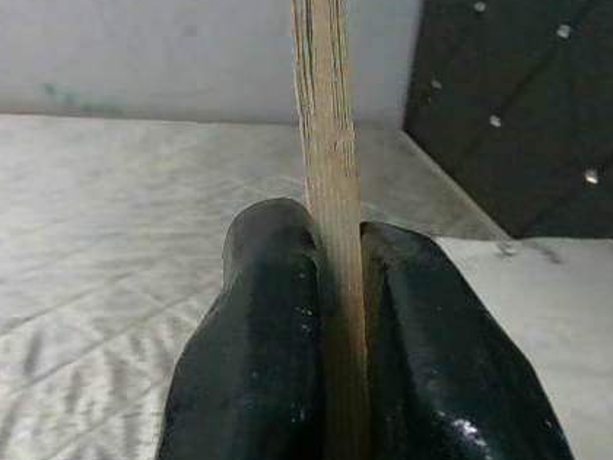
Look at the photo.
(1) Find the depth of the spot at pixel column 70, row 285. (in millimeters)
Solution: 805 mm
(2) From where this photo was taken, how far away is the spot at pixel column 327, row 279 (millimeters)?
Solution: 88 mm
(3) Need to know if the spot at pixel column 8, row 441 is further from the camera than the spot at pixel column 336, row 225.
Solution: yes
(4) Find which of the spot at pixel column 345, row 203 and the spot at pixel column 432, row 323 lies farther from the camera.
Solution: the spot at pixel column 345, row 203
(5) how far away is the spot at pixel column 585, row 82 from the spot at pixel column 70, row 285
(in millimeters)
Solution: 777 mm
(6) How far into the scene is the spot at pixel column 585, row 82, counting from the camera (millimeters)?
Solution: 852 mm
